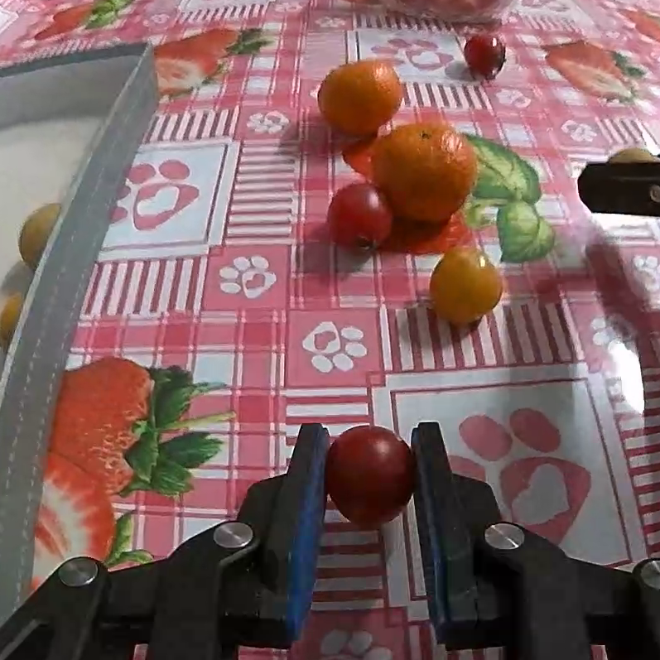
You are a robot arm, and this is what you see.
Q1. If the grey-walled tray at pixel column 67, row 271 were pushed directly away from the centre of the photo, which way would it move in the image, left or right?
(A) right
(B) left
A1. (B) left

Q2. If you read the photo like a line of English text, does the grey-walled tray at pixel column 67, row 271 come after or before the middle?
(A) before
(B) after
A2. (A) before

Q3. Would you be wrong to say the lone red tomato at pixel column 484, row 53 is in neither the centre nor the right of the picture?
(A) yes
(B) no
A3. (A) yes

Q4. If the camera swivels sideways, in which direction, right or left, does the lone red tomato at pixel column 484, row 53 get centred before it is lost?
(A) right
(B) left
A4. (A) right

